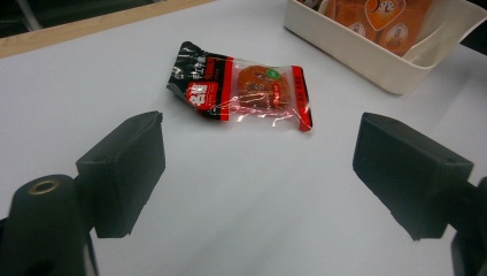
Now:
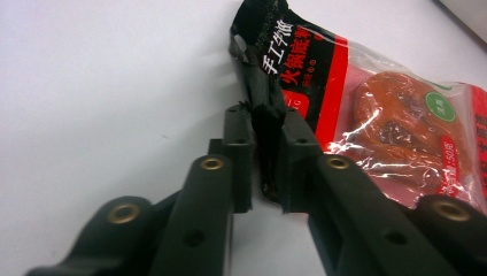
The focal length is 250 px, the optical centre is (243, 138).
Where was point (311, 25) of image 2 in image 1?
[215, 55]
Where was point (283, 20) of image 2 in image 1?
[200, 56]
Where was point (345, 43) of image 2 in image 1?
[231, 59]
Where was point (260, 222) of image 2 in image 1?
[203, 128]
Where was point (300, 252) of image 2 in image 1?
[221, 135]
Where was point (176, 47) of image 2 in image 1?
[156, 77]
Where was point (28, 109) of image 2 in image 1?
[105, 107]
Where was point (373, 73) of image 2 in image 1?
[244, 68]
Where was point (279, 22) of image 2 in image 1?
[198, 58]
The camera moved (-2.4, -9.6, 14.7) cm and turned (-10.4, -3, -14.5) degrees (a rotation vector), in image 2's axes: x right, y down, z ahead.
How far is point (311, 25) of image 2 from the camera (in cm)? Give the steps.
Match in image 1: (215, 55)
Lens distortion: small
Corrected for the turn = (215, 55) rotated by (10.4, 3, 14.5) degrees = (256, -2)
Shift in x = 256 - 311 = -55 px
Pixels from centre = 256 - 243 = 13 px
Depth = (focal length * move right - pixels from centre * move ahead) / shift = (250 * (-2.4) - 13 * 14.7) / (-55) = (-600 - 191.1) / (-55) = -791.1 / (-55) = 14.4 cm
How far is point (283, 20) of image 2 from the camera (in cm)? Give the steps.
Match in image 1: (200, 56)
Lens distortion: small
Corrected for the turn = (200, 56) rotated by (10.4, 3, 14.5) degrees = (240, -4)
Shift in x = 240 - 283 = -43 px
Pixels from centre = 240 - 243 = -3 px
Depth = (focal length * move right - pixels from centre * move ahead) / shift = (250 * (-2.4) - (-3) * 14.7) / (-43) = (-600 - (-44.1)) / (-43) = -555.9 / (-43) = 12.9 cm
